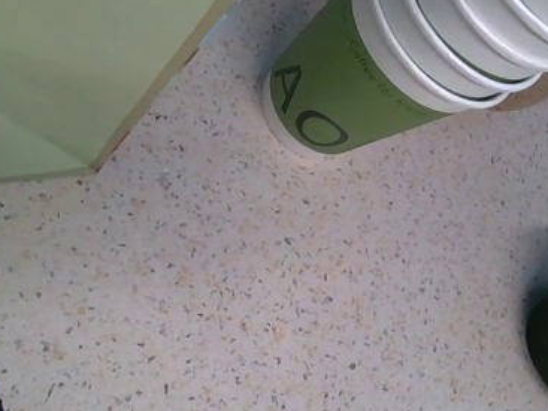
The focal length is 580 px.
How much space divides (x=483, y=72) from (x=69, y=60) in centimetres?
15.3

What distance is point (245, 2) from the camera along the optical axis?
33.4 centimetres

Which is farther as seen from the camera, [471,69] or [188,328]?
[188,328]

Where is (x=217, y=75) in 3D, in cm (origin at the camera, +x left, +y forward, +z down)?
(3.1, 31.0, -7.0)

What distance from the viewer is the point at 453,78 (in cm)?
22.8

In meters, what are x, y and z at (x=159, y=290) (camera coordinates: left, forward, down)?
(0.052, 0.263, 0.038)

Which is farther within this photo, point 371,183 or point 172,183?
point 371,183

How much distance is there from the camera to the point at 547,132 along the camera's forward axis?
47.0 cm

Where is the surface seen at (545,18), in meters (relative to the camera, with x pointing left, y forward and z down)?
(-0.091, 0.192, -0.062)

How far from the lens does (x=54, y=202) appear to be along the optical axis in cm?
24.8

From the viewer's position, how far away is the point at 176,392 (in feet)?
0.840

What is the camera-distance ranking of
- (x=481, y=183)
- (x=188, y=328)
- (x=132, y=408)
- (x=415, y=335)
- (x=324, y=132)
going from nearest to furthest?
(x=132, y=408), (x=188, y=328), (x=324, y=132), (x=415, y=335), (x=481, y=183)

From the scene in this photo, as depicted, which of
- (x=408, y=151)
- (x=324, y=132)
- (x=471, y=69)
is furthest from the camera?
(x=408, y=151)

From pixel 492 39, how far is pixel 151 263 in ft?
0.554

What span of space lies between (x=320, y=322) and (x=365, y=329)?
3.0cm

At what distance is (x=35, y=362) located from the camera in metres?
0.229

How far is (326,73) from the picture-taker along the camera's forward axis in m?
0.265

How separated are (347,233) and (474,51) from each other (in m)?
0.143

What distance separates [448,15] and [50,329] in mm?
195

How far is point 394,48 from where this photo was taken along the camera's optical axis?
8.86 inches

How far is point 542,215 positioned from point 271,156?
9.38 inches

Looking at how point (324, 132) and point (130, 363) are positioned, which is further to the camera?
point (324, 132)

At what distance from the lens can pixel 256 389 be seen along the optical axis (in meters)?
0.276
